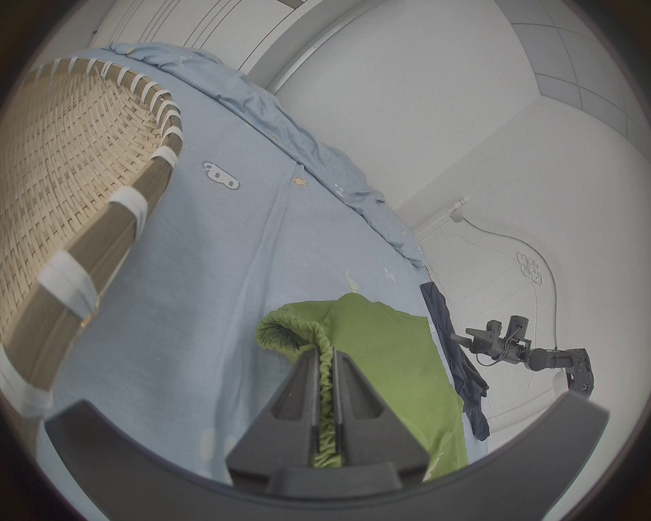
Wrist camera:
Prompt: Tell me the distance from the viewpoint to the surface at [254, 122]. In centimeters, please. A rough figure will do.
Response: 35 centimeters

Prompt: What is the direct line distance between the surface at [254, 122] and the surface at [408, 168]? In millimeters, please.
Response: 1529 millimeters

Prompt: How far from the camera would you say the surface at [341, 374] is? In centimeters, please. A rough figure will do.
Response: 7 centimeters

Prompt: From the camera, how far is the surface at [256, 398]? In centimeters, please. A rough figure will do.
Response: 8 centimeters

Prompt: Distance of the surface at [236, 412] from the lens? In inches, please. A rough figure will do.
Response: 3 inches

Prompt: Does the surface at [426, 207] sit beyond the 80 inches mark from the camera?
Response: Nope

